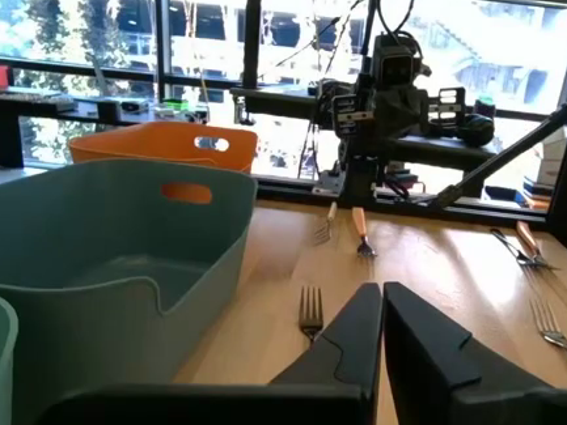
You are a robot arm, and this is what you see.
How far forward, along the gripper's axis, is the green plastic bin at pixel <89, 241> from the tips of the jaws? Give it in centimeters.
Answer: 32.5 cm
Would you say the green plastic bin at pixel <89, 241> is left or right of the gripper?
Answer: Left
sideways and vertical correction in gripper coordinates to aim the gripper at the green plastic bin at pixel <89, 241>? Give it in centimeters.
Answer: Left: 28.1 cm; down: 11.6 cm
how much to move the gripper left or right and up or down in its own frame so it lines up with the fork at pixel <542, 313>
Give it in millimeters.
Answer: Right: 221 mm; down: 202 mm
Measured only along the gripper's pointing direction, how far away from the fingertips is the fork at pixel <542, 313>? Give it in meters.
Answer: 0.322 m
